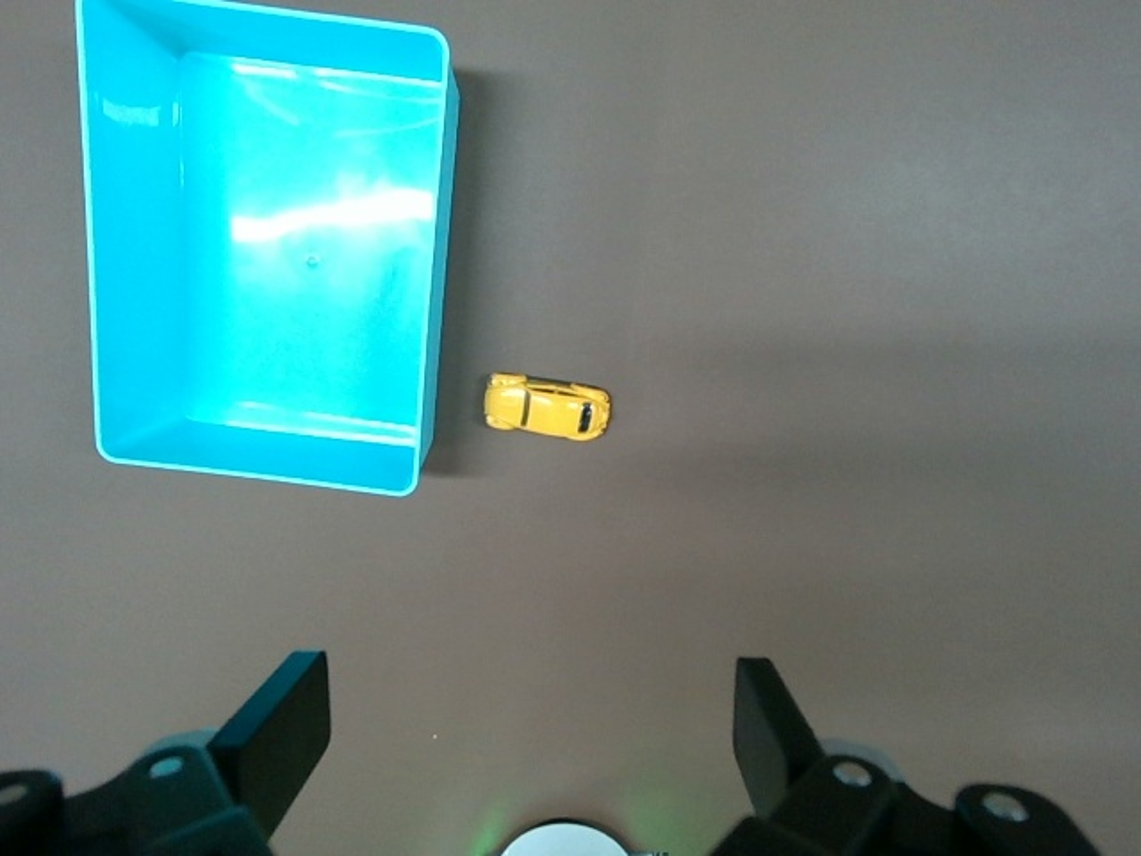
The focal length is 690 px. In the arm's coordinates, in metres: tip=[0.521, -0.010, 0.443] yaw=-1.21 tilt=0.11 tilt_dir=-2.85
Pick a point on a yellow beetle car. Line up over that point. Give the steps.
Yellow beetle car: at (557, 409)
Going straight down, the gripper lands at: (566, 413)
Gap right in the image ≈ -0.008 m
Gap up in the image ≈ 0.004 m
Image right, in the arm's axes = (cos(yaw), sin(yaw)) = (cos(-1.21), sin(-1.21)) = (0.353, -0.936)
Image up, in the arm's axes = (-sin(yaw), cos(yaw)) = (0.936, 0.353)
Move = gap right · image right + gap up · image up = -0.008 · (0.353, -0.936) + 0.004 · (0.936, 0.353) = (0.001, 0.009) m
Goal = tip + move = (0.521, -0.010) + (0.001, 0.009) = (0.522, -0.001) m
Distance to move = √(0.001² + 0.009²) = 0.009 m
Lined up before the move (within 0.02 m)? 0.009 < 0.02, so yes
